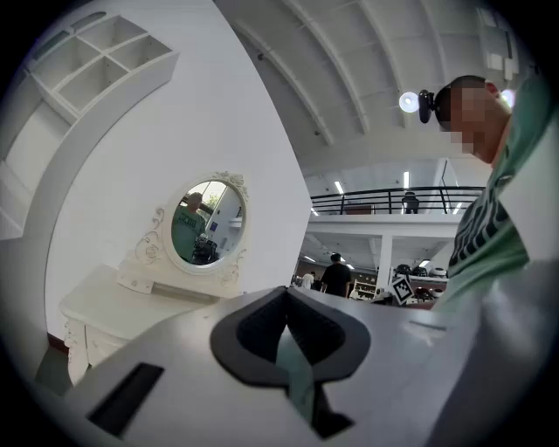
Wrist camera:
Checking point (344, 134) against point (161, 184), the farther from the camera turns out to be point (344, 134).
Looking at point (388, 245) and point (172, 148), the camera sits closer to point (172, 148).
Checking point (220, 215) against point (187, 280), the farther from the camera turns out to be point (220, 215).
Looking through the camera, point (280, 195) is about 1.286 metres away.
